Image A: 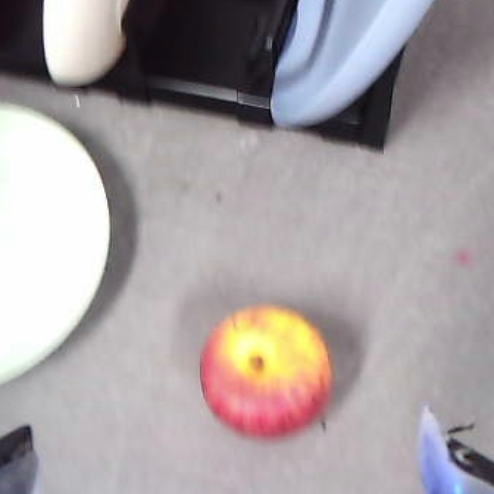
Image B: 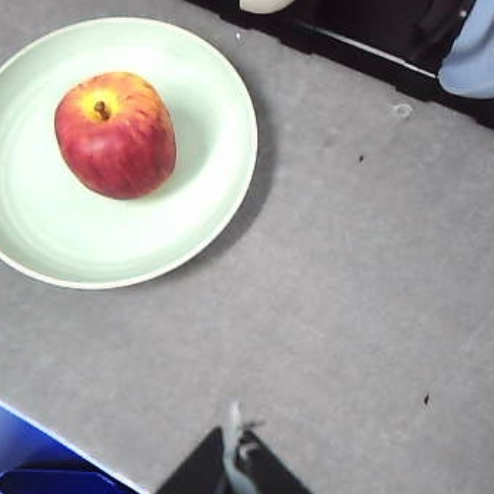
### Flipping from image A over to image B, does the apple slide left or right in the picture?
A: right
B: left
B

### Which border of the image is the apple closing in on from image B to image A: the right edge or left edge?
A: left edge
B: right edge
B

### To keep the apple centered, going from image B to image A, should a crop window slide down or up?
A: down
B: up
A

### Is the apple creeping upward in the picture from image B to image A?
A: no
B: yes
A

